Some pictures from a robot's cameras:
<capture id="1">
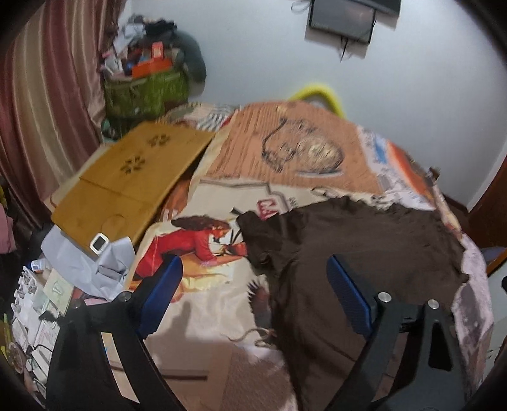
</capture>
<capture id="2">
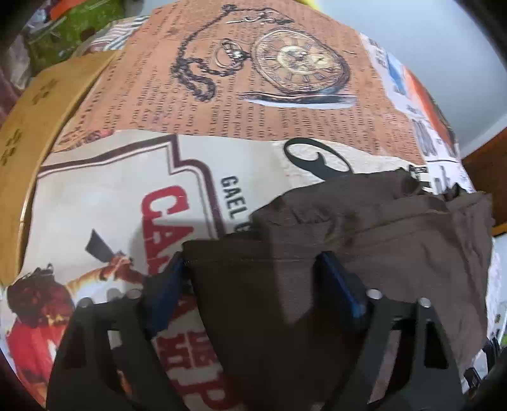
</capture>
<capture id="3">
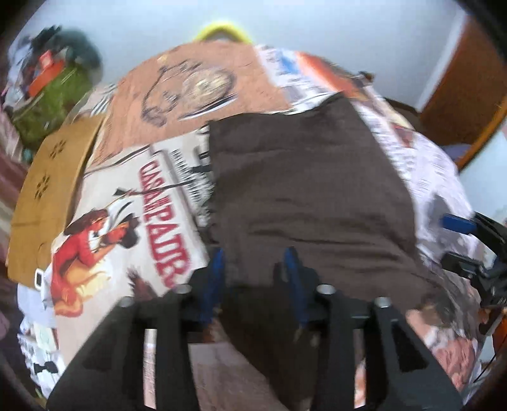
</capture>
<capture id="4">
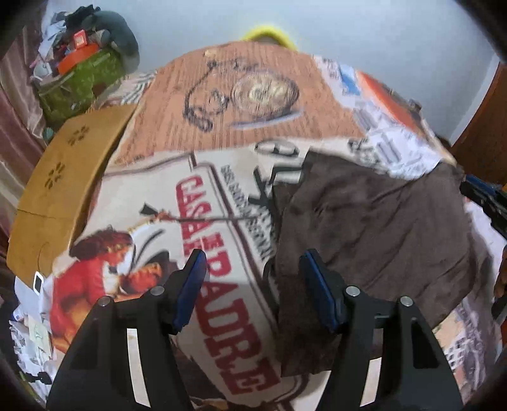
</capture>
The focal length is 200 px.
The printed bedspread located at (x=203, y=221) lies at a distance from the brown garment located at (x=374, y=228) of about 17.1 cm.
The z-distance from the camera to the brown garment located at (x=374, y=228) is 15.1 cm.
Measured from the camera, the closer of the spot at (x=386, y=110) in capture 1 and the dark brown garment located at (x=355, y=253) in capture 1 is the dark brown garment located at (x=355, y=253) in capture 1.
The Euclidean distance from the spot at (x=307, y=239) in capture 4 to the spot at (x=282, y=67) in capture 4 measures 41.6 cm.
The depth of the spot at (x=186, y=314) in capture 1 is 18.6 cm.
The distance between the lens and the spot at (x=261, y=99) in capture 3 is 34.7 cm.
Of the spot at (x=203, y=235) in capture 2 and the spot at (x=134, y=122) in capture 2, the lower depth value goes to the spot at (x=203, y=235) in capture 2.
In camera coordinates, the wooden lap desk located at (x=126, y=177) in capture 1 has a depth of 43.0 cm.
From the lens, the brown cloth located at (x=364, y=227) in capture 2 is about 10.5 cm away.
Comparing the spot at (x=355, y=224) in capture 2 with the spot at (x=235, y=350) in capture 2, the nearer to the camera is the spot at (x=235, y=350) in capture 2.
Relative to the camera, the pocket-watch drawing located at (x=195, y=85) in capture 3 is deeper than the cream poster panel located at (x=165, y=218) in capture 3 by 17.3 cm.
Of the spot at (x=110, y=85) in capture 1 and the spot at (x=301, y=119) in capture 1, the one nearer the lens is the spot at (x=301, y=119) in capture 1.
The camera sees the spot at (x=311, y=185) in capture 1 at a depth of 42.3 cm.
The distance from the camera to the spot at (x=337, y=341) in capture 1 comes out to 15.4 cm.
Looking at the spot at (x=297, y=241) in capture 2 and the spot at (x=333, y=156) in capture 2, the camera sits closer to the spot at (x=297, y=241) in capture 2.
